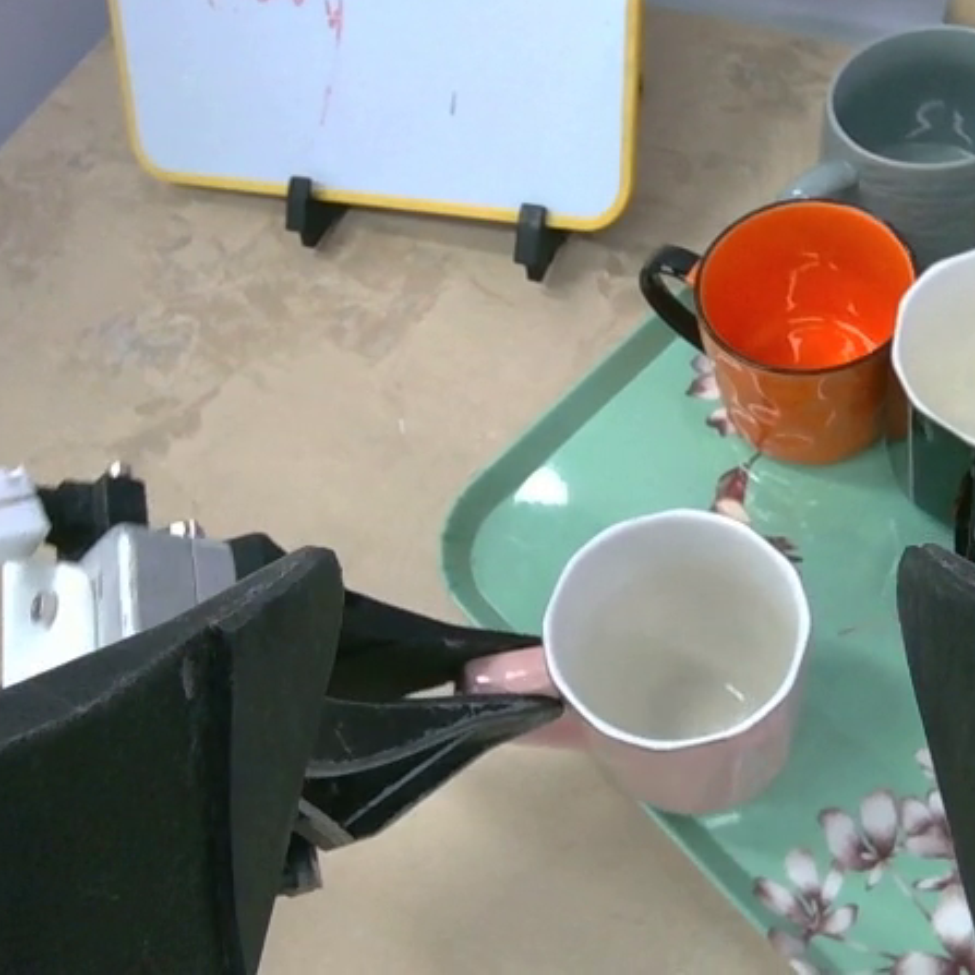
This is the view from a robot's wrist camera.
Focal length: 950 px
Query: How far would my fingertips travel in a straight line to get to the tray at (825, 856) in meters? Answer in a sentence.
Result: The distance separating the tray from the fingertips is 0.264 metres.
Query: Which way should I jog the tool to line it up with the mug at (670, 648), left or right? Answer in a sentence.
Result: The lateral correction needed for the mug at (670, 648) is to the right.
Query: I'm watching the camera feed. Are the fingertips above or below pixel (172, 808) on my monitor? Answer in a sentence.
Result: The fingertips appear above pixel (172, 808) in the 2D image.
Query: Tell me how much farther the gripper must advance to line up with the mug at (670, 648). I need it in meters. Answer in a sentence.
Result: The forward offset of the mug at (670, 648) from the gripper's fingertips along the tool axis is 0.081 metres.
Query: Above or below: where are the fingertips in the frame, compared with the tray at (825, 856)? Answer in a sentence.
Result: In the frame, the fingertips are above the tray at (825, 856).
